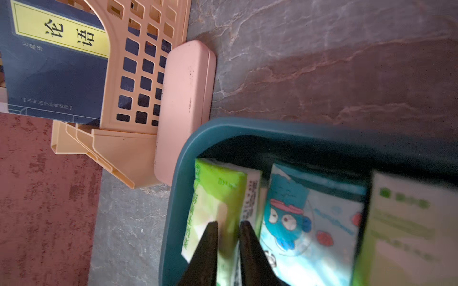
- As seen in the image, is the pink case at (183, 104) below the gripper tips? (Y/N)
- N.
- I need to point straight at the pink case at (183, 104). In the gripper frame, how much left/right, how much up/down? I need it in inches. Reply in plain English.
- To center the pink case at (183, 104) on the tool axis, the gripper moves 2.0in to the left and 1.6in up.
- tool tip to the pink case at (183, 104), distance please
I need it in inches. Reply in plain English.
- The pink case at (183, 104) sits 5.3in from the gripper's fingertips.
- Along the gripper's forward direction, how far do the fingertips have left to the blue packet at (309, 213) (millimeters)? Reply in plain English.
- To be level with the blue packet at (309, 213), the gripper must still advance 6mm.
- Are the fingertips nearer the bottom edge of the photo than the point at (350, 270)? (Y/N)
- N.
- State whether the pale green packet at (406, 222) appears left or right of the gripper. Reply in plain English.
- To grasp the pale green packet at (406, 222), the jaws have to slide right.
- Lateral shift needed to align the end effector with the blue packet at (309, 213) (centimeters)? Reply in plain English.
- The left/right displacement of the blue packet at (309, 213) relative to the tool tip is 4.9cm to the right.
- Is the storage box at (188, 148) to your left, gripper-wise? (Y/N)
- Y
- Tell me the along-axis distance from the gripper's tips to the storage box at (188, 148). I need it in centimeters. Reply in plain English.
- Looking down the gripper's axis, the fingertips are behind the storage box at (188, 148) by 4.3cm.
